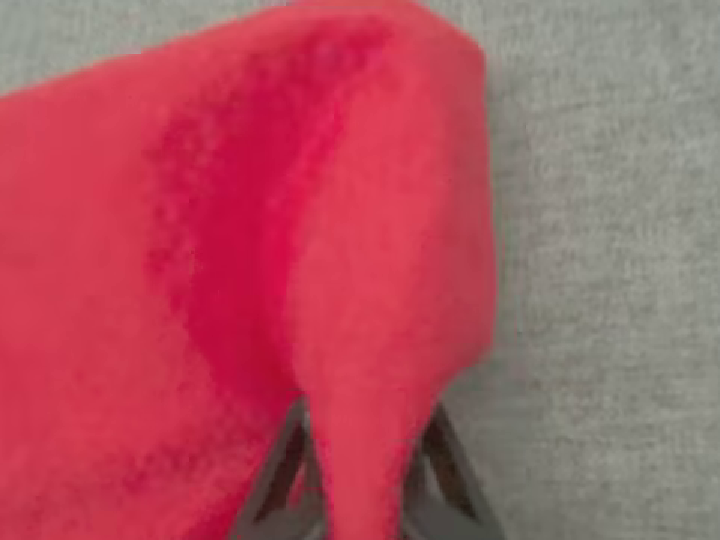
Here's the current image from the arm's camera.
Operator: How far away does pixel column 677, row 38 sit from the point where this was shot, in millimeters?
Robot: 119 mm.
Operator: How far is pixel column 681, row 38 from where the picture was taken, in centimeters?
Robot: 11.9 cm.
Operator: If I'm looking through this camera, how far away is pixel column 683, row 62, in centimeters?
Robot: 11.8 cm.
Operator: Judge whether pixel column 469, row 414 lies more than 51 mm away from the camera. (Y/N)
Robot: Y.
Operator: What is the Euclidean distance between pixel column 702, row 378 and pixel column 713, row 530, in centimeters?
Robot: 2.0 cm.
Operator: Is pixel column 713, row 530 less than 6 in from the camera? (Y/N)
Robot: Y.
